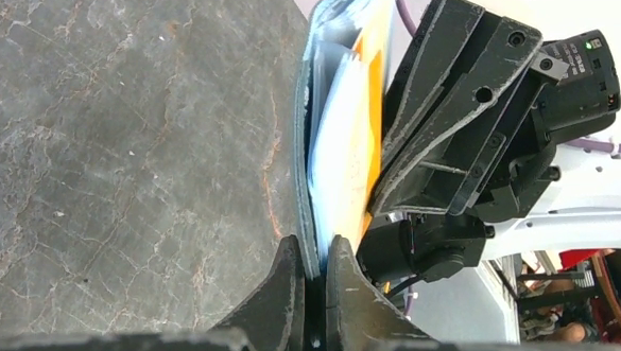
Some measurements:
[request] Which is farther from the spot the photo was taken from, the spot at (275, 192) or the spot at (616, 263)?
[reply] the spot at (616, 263)
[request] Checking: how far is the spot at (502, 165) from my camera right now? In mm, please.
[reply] about 330 millimeters
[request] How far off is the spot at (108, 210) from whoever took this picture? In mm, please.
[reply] about 304 millimeters
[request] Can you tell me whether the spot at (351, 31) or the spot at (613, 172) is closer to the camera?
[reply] the spot at (351, 31)
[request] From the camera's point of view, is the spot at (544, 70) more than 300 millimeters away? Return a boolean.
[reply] false
